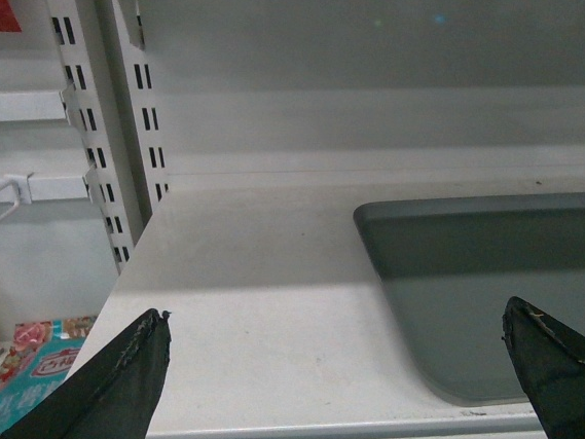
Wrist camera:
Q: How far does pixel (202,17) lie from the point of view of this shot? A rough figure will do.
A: 18 inches
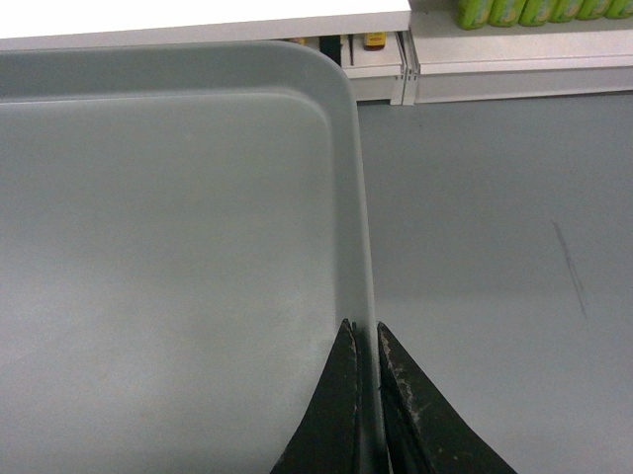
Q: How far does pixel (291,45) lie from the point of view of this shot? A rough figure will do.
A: 6 inches
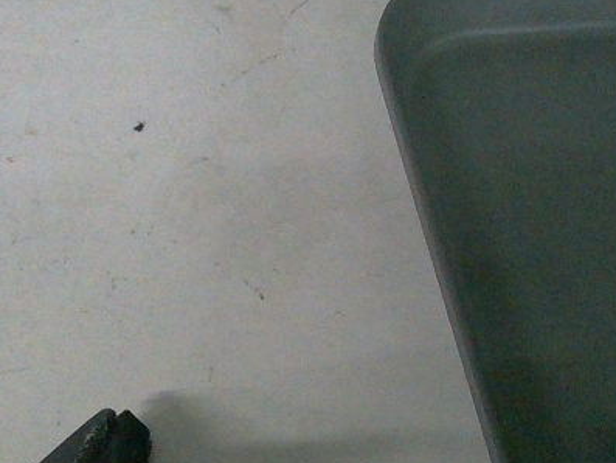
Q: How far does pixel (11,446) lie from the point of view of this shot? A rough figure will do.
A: 4 inches
